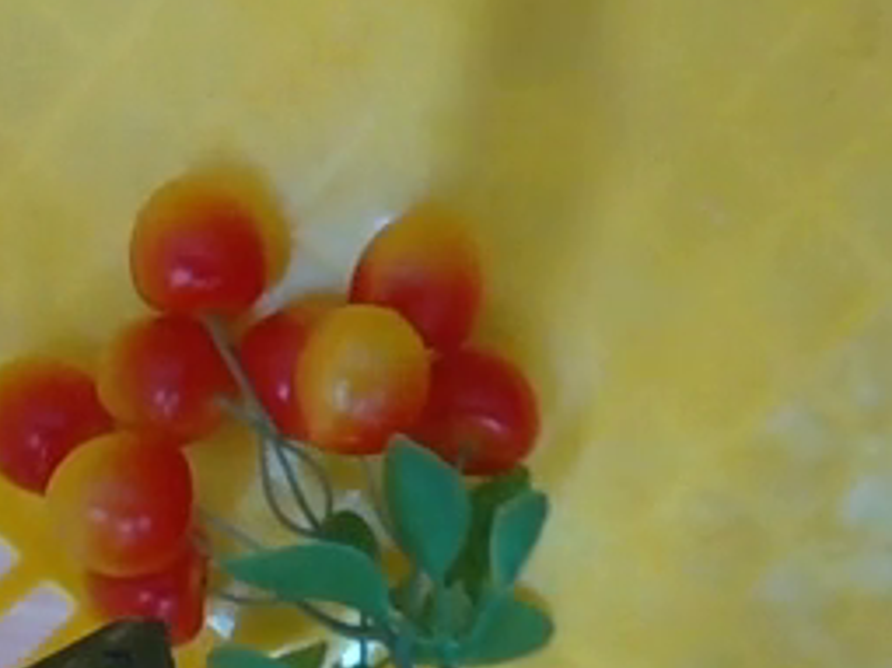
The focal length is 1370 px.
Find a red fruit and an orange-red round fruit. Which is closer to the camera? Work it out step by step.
Red fruit: at (33, 410), depth ≈ 25.0 cm
Orange-red round fruit: at (358, 375), depth ≈ 22.3 cm
Compare the depths: 22.3 < 25.0
Answer: orange-red round fruit
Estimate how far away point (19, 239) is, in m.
0.260
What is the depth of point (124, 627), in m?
0.141
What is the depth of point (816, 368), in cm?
26.0
